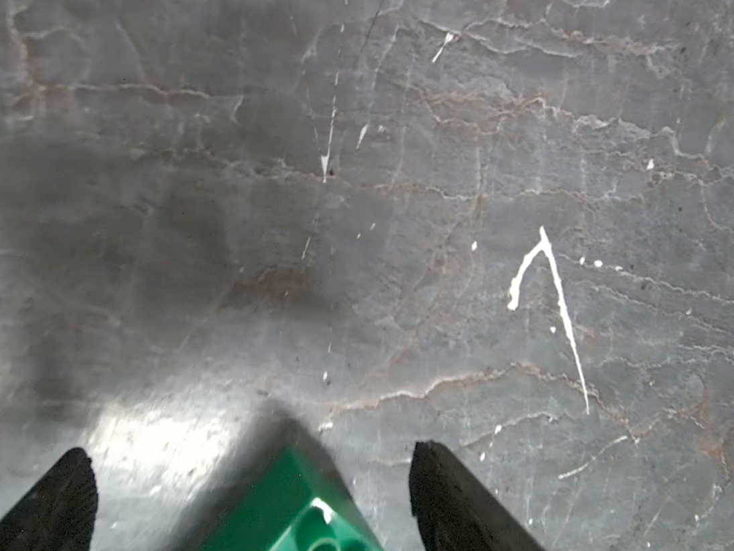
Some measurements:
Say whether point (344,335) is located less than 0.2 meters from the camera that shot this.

Yes

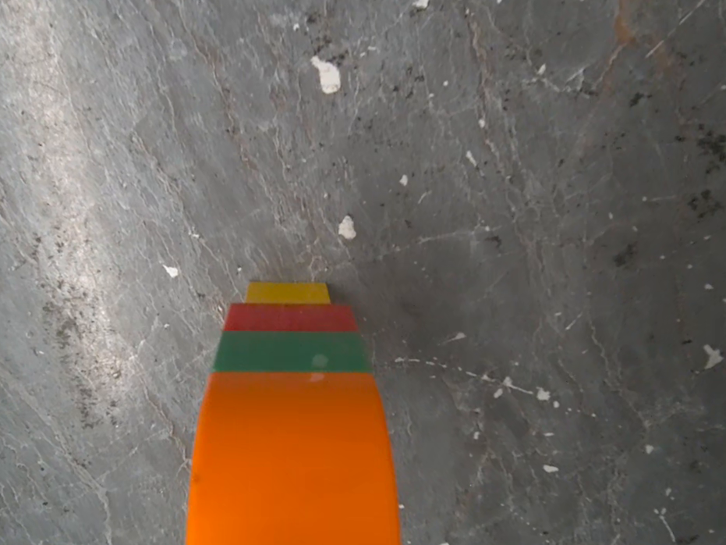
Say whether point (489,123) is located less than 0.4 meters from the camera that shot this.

Yes

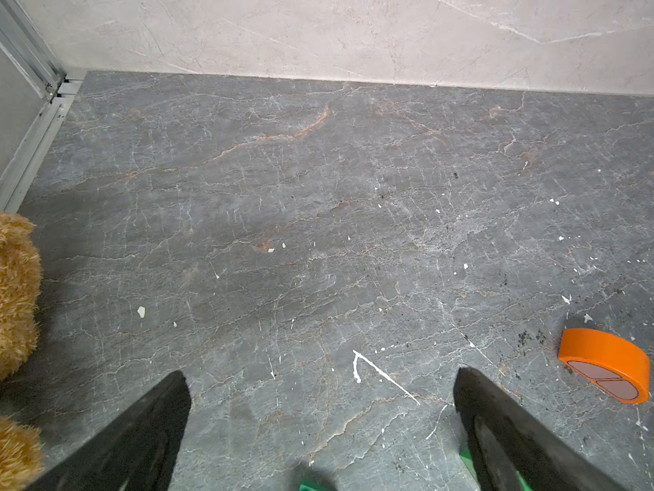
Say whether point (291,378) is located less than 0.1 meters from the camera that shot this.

No

